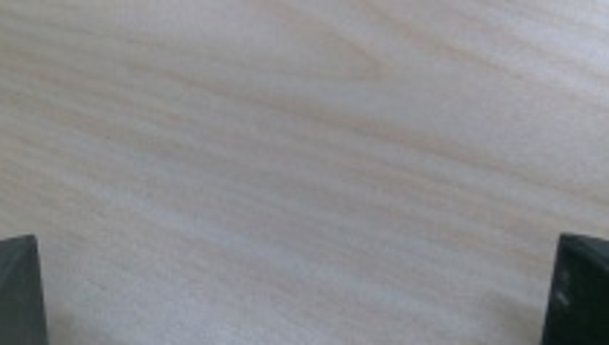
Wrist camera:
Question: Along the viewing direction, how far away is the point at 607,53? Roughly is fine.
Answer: 15 cm

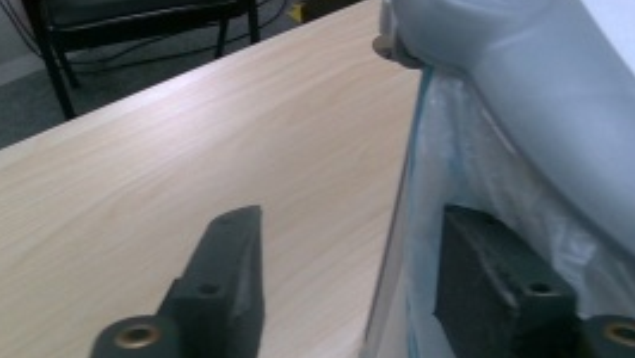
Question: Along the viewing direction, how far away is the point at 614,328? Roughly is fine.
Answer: 7 cm

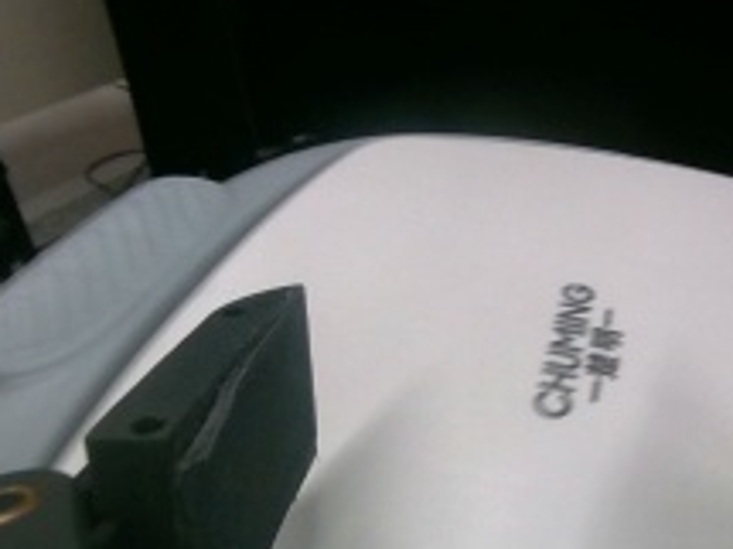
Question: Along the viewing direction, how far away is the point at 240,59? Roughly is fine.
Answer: 171 cm

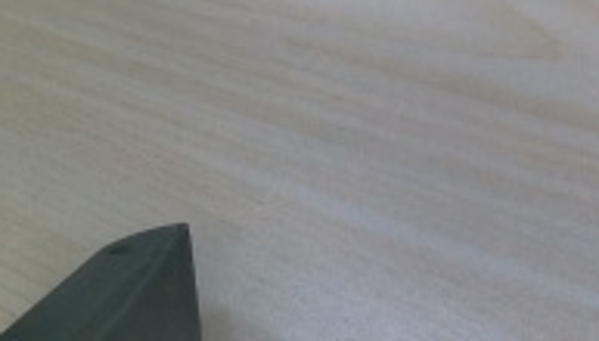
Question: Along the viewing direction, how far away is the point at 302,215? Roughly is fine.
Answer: 13 cm

